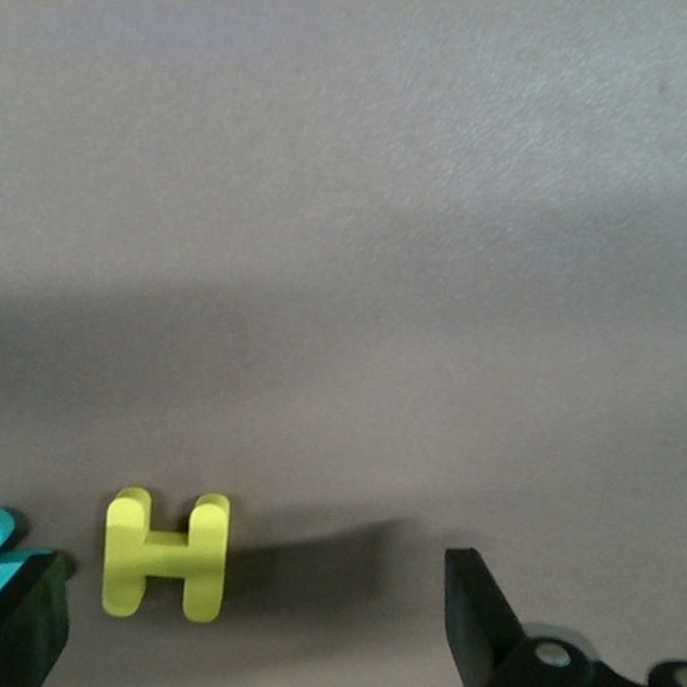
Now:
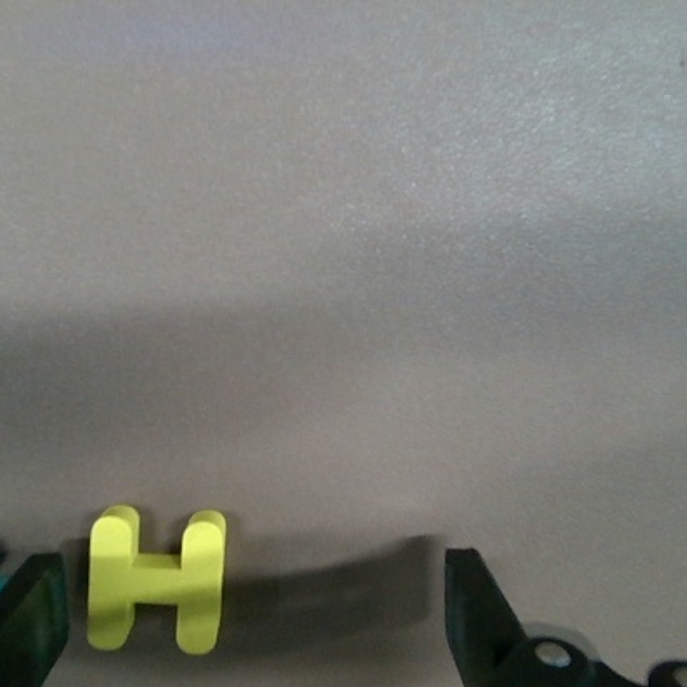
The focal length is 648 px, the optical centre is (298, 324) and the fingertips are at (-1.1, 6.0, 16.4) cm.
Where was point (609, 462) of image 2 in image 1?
[606, 446]
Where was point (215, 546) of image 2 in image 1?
[219, 526]
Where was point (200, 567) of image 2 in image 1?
[205, 546]
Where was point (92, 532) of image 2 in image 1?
[108, 511]
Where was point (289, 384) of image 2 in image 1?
[292, 365]
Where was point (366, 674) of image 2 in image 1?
[358, 633]
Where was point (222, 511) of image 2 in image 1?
[226, 492]
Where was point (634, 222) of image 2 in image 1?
[634, 213]
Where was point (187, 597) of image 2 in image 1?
[193, 572]
